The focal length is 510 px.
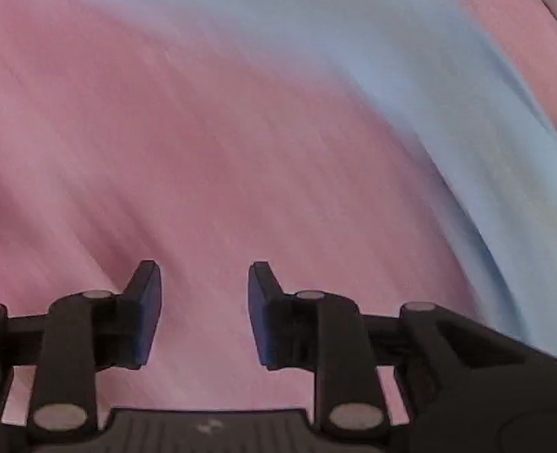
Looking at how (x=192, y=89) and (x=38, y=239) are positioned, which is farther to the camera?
(x=192, y=89)

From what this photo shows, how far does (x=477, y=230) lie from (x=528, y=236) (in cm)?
7.8

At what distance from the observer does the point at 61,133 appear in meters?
0.224

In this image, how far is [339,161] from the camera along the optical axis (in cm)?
31.2

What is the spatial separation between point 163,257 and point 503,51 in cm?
43.5

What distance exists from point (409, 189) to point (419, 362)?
0.264 meters

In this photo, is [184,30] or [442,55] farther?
[442,55]

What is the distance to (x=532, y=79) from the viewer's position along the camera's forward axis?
0.503 m

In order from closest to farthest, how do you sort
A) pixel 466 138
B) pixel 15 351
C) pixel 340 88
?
1. pixel 15 351
2. pixel 340 88
3. pixel 466 138

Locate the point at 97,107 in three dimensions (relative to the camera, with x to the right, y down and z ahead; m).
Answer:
(-0.091, -0.059, 0.238)

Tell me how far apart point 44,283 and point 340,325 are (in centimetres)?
15.4

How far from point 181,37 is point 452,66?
0.260m

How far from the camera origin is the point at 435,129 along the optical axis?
378 millimetres

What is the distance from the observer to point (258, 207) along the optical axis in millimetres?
269

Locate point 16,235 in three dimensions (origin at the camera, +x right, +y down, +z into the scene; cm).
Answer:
(-11.3, 0.7, 20.0)

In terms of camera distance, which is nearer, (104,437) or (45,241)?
(104,437)

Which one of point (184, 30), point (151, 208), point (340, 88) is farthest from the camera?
point (340, 88)

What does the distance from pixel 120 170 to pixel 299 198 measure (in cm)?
10.1

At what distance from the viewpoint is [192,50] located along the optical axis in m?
0.281

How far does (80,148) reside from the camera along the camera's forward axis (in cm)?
22.7

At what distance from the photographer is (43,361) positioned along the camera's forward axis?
7.4 cm

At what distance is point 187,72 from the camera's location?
0.898ft

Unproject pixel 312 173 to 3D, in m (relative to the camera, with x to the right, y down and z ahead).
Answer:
(0.020, -0.031, 0.297)
